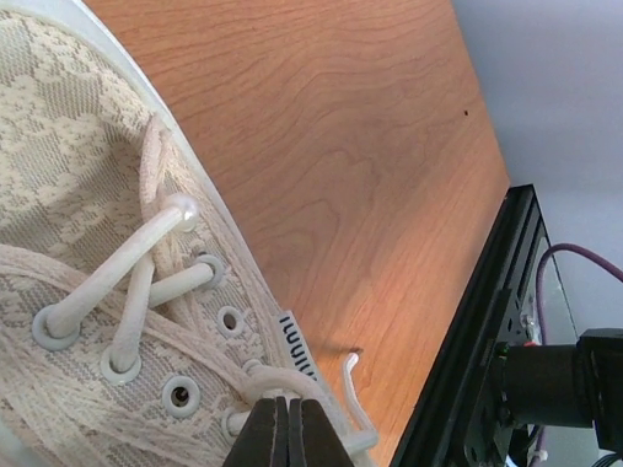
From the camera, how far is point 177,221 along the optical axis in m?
0.115

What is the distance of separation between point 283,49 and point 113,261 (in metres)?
0.193

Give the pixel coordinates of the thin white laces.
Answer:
(135,298)

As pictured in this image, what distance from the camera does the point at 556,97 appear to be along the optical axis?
57.2 centimetres

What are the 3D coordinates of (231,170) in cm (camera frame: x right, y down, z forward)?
(-3.5, -2.8, 21.2)

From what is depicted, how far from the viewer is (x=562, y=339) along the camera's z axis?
2.052ft

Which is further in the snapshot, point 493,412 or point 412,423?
point 493,412

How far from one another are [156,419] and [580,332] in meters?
0.739

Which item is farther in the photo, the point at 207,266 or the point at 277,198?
the point at 277,198

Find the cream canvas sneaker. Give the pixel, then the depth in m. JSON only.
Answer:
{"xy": [9, 168], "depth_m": 0.105}

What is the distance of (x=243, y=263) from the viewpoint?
0.140m

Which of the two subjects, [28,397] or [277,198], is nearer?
[28,397]

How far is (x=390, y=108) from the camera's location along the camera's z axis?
0.353 m

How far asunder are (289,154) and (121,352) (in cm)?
16.5

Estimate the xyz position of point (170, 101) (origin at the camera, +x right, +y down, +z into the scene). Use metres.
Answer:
(-0.057, -0.053, 0.192)

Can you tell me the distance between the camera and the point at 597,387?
32.8cm

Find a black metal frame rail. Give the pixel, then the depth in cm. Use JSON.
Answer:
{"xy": [476, 328], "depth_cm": 40.0}

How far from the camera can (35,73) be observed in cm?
10.3

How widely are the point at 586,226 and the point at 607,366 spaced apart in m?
0.352

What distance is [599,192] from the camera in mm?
602
